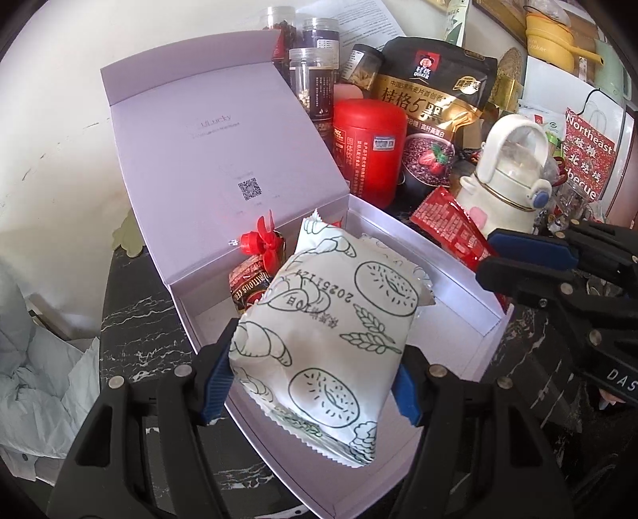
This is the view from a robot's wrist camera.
depth to the open lavender box at (459, 280) - 20.7 centimeters.
camera-to-sachet at (451, 228) distance - 10.9 centimeters.
viewer distance to the white bread packet at (327, 319) - 8.3 centimeters.
the surface at (516, 198) distance to camera - 16.2 centimeters.
depth to the surface at (256, 116) - 24.2 centimeters.
camera-to-surface at (510, 266) distance - 8.3 centimeters.
